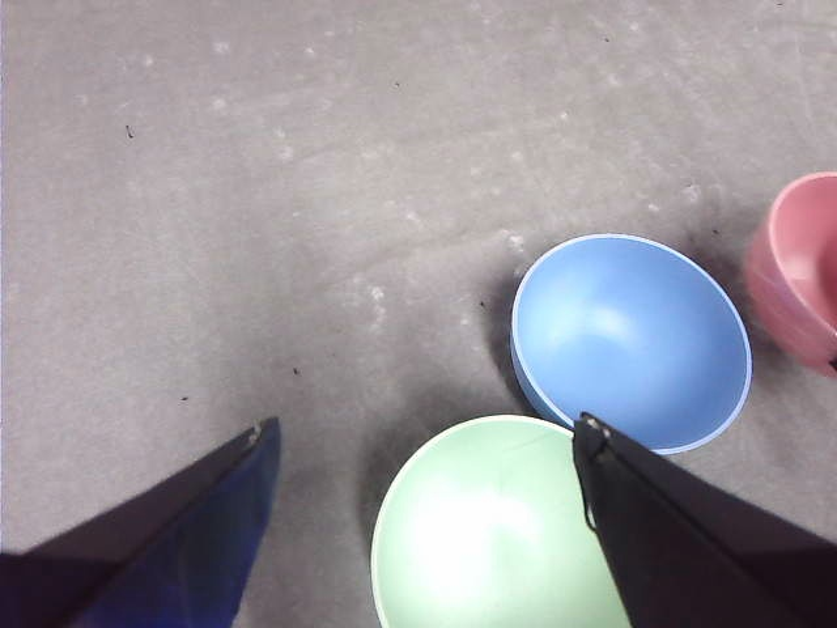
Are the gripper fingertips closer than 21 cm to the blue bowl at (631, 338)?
no
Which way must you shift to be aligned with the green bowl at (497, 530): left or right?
right
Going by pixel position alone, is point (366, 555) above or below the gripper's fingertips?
below
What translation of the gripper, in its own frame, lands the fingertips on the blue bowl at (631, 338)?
right: 15.0 cm, then down: 9.9 cm, then forward: 29.3 cm
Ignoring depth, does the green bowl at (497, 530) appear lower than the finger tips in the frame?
yes
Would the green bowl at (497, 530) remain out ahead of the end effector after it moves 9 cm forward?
yes
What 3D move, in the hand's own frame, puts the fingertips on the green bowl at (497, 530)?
right: 4.3 cm, then down: 18.5 cm, then forward: 18.7 cm
